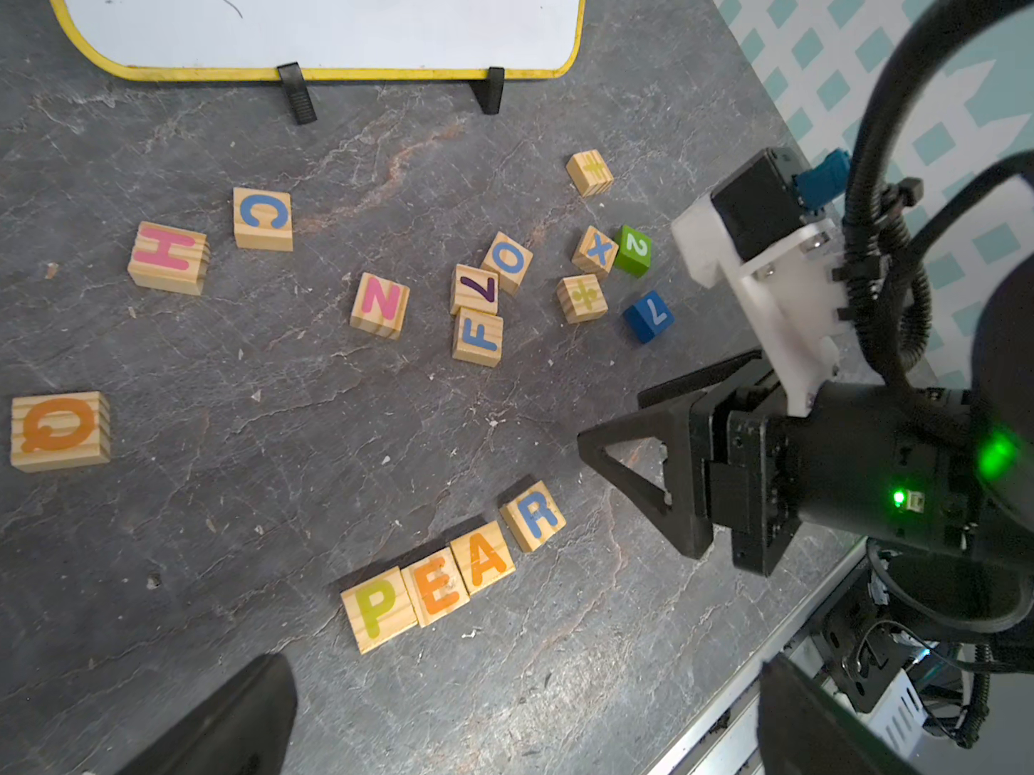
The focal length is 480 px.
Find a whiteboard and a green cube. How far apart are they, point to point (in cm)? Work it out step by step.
Whiteboard: pixel (151, 40), depth: about 25.9 cm
Green cube: pixel (635, 244), depth: about 39.6 cm
Gap in the image plane: about 30.2 cm
Depth gap = 39.6 - 25.9 = 13.7 cm
Straight-line distance = sqrt(gap in the image plane^2 + depth gap^2) = sqrt(30.2^2 + 13.7^2) = 33.2 cm
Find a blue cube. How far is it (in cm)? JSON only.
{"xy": [649, 315], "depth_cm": 37.7}
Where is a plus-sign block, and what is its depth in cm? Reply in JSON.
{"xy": [578, 292], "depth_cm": 35.8}
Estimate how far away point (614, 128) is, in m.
0.456
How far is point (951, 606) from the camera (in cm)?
34.5
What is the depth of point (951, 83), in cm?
50.0
